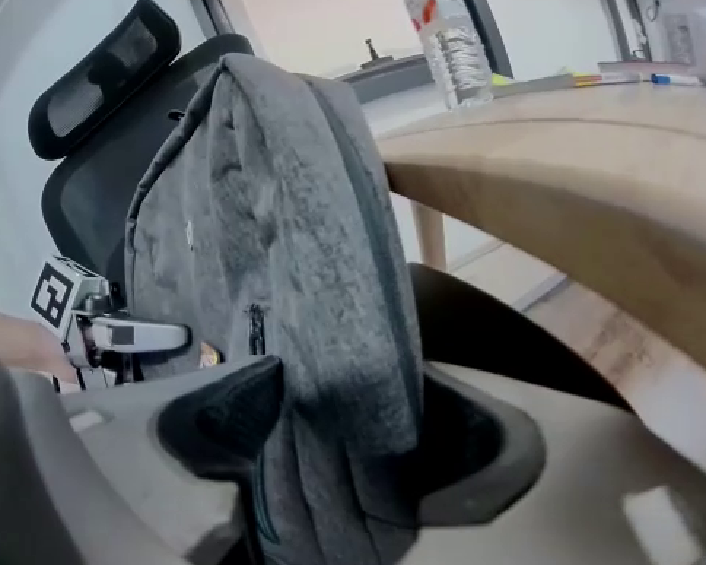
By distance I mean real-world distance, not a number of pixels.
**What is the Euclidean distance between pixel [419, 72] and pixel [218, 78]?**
Estimated: 764 mm.

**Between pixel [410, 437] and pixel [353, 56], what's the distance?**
Roughly 887 mm in a straight line.

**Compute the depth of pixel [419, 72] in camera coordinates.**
The camera is 517 mm from pixel [419, 72].

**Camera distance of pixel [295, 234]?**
Roughly 82 mm.

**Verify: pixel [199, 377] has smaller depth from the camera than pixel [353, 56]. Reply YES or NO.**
YES.

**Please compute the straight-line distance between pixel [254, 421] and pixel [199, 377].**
Close to 33 mm.

